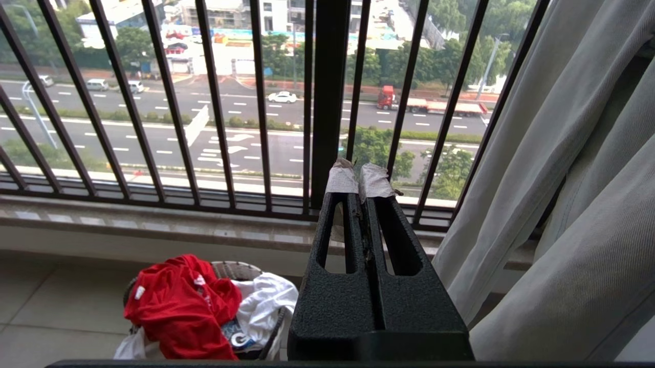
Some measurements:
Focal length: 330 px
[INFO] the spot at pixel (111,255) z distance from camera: 49.6 in
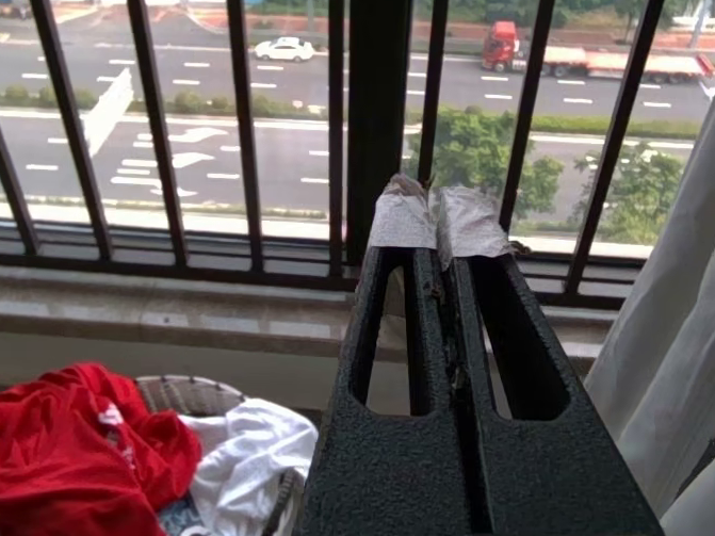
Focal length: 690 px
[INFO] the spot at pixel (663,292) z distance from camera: 24.0 in
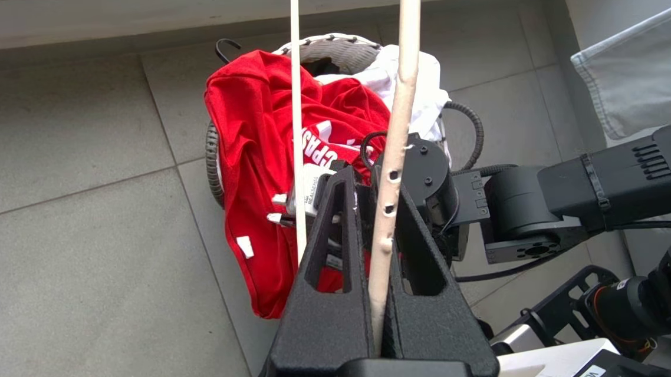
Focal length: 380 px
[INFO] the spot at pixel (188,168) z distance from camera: 31.1 in
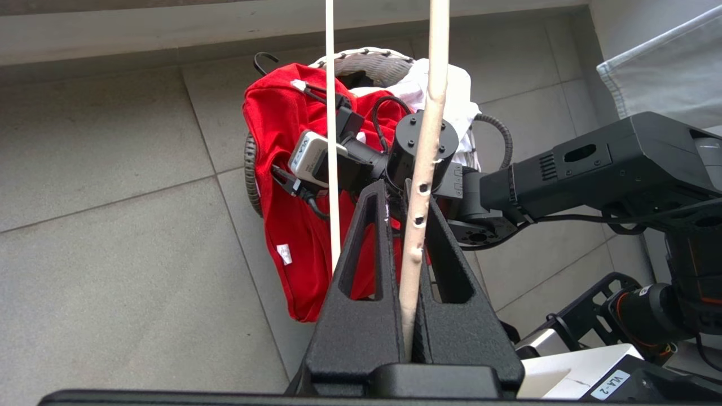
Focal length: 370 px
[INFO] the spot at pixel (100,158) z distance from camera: 27.3 in
